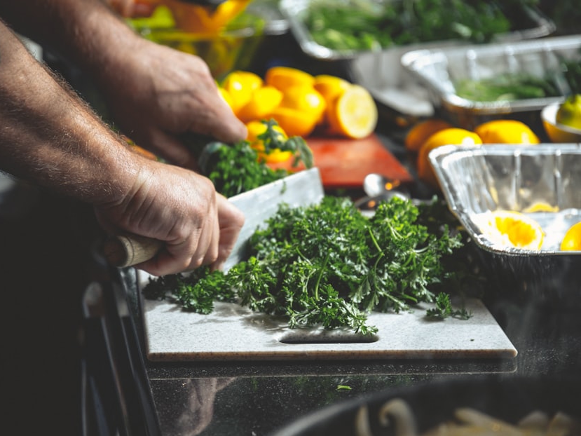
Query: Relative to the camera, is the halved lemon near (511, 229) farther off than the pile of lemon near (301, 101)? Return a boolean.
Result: false
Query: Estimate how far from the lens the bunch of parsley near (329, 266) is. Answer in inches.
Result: 37.5 inches
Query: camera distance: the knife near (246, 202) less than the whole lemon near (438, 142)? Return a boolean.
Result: true
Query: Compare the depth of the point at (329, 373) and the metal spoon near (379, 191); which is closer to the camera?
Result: the point at (329, 373)
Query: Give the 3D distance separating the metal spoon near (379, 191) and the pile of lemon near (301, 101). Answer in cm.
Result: 19.2 centimeters
